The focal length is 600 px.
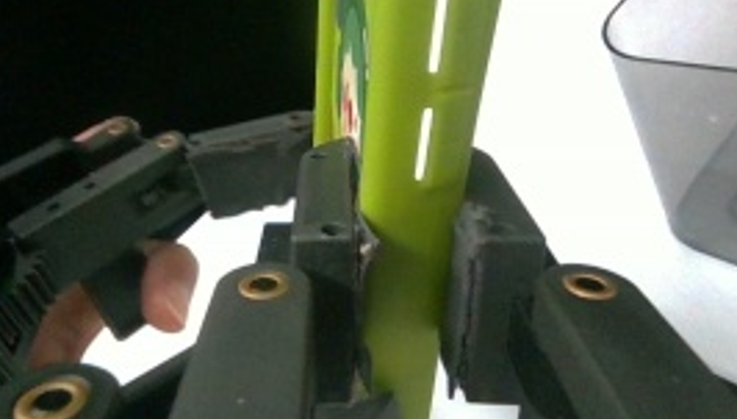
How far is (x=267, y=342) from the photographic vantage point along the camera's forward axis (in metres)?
0.062

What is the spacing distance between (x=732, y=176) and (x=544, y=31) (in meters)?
0.213

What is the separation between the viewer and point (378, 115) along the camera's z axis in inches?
2.97

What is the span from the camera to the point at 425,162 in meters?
0.078

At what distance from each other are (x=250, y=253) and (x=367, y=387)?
0.964 ft

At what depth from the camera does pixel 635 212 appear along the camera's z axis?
0.266m

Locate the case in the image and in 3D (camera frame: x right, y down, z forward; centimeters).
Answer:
(411, 37), at (0.5, -2.0, 7.0)

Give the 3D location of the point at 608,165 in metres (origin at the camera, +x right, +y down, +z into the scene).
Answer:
(0.112, -0.021, 0.289)

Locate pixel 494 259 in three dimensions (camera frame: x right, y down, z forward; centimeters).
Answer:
(1.6, 0.6, 7.7)

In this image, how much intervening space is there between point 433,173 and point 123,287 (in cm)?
10.8

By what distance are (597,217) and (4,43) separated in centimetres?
71.8

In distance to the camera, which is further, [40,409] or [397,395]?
[397,395]

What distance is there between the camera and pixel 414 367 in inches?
3.68

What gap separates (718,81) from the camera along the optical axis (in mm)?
165

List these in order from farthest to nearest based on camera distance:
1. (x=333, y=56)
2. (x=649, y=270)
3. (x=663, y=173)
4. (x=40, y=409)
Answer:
(x=649, y=270)
(x=663, y=173)
(x=333, y=56)
(x=40, y=409)

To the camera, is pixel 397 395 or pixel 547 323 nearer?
pixel 547 323

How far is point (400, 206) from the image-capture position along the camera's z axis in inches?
3.19

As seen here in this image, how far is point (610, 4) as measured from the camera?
367 mm
